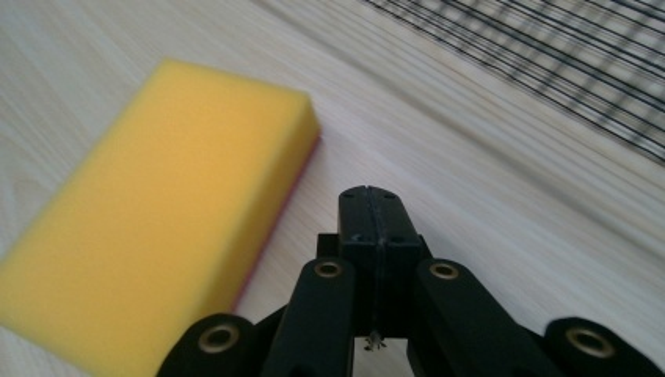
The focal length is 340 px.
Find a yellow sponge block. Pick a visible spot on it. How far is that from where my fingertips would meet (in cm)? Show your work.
Where the fingertips would meet: pixel (358, 208), depth ≈ 11.2 cm
Yellow sponge block: pixel (130, 261), depth ≈ 11.2 cm
Ahead = object depth − fingertip depth = 11.2 − 11.2 = 0.0 cm
Right of the fingertips ≈ -7.5 cm
Down from the fingertips ≈ 1.8 cm
Total distance = √(ahead² + right² + down²) = √(0.0² + (-7.5)² + 1.8²) = 7.7 cm
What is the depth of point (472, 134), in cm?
14.6
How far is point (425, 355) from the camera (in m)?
0.065
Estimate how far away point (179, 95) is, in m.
0.138
